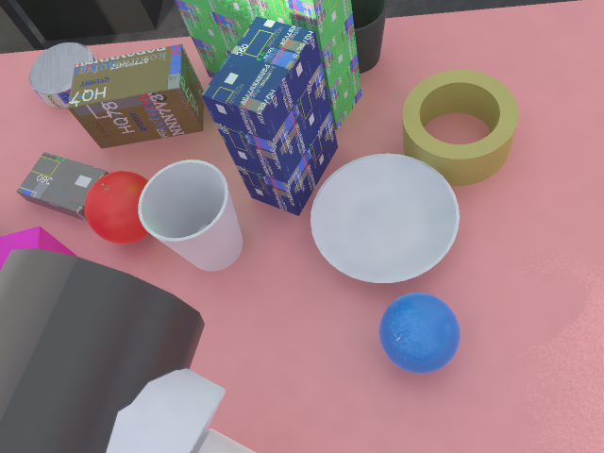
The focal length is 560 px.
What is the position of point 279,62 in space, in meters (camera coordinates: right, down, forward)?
(-0.018, -0.133, 0.455)

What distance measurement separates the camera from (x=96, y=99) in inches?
23.59

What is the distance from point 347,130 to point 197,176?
18.3cm

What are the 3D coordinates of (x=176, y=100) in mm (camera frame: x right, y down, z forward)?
(-136, -136, 604)

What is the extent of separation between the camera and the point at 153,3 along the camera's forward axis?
75.47 inches

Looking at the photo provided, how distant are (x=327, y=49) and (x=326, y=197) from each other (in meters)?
0.141

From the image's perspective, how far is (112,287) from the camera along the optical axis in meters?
0.258

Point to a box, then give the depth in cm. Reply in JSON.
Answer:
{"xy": [59, 184], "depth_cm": 62.4}

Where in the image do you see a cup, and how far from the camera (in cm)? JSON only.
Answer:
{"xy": [191, 209], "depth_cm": 56.4}

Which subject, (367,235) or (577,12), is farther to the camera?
(577,12)

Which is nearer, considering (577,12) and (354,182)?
(354,182)

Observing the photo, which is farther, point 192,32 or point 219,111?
point 192,32

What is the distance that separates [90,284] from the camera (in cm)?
25.6

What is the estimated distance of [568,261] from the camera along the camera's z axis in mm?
508

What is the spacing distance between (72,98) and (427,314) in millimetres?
437

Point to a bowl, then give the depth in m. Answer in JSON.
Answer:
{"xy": [384, 218], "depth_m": 0.556}

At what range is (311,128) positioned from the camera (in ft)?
1.736

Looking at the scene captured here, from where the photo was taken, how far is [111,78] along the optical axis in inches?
24.01

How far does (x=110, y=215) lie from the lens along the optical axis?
0.543 metres

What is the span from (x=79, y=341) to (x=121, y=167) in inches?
17.12
